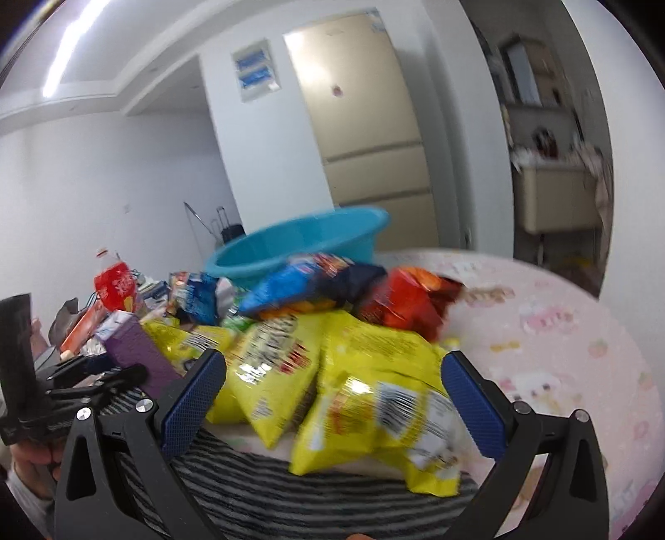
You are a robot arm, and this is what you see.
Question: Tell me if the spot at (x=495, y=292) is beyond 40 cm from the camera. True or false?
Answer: false

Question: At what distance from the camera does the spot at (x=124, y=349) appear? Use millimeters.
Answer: 142 mm

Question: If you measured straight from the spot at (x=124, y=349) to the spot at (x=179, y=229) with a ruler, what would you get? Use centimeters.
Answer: 311.1 cm

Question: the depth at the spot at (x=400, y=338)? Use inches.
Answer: 6.7 in

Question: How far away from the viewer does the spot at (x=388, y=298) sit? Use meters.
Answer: 0.226 m

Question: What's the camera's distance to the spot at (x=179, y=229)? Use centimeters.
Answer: 267.7 cm

